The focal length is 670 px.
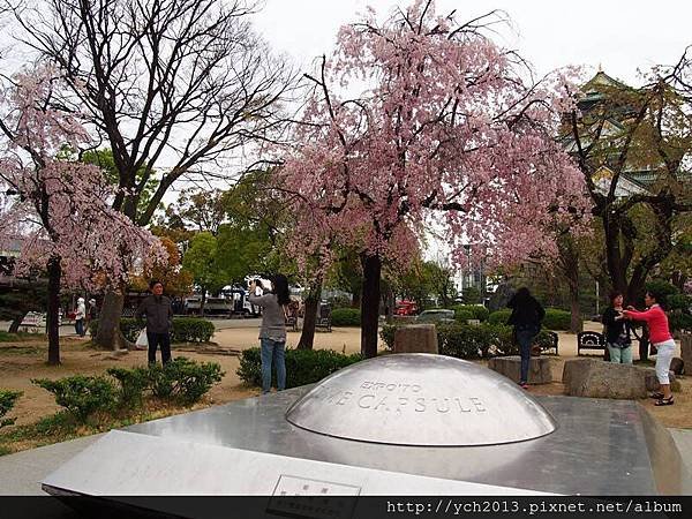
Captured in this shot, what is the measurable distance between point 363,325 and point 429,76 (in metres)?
4.58

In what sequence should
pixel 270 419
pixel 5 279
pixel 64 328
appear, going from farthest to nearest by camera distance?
pixel 64 328, pixel 5 279, pixel 270 419

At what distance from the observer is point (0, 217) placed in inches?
611

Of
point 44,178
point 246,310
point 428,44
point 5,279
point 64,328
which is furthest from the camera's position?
point 246,310

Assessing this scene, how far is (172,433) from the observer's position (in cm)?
421

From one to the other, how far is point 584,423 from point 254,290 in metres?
9.13

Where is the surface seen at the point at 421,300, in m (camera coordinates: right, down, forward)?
(5.85, 3.17, 51.59)

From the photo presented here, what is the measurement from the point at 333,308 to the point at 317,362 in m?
32.5

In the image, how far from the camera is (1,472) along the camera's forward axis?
18.0 feet

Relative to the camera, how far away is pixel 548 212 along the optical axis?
13.7 metres

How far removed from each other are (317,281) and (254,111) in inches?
269

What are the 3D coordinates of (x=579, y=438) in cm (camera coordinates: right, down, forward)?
(150, 115, 429)

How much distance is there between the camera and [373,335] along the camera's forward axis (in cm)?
1210

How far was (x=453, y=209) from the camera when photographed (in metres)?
12.1

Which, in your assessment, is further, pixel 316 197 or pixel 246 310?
pixel 246 310

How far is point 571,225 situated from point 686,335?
11.4ft

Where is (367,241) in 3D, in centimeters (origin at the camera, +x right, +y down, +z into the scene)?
(38, -32, 1198)

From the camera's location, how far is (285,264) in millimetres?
18875

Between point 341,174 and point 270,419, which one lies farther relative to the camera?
point 341,174

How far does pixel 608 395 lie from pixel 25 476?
333 inches

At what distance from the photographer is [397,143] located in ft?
37.8

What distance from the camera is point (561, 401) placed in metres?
5.93

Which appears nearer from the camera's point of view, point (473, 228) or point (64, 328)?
point (473, 228)
